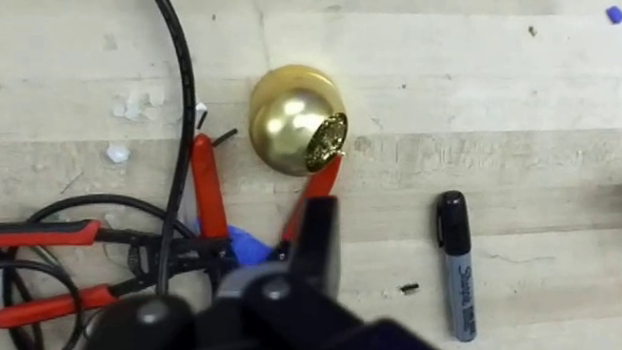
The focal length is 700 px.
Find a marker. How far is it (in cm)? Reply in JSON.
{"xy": [451, 203], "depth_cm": 54.7}
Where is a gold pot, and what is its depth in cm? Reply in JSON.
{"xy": [299, 119], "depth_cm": 44.7}
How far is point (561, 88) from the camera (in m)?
0.547
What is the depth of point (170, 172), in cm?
51.4
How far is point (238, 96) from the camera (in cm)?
50.2
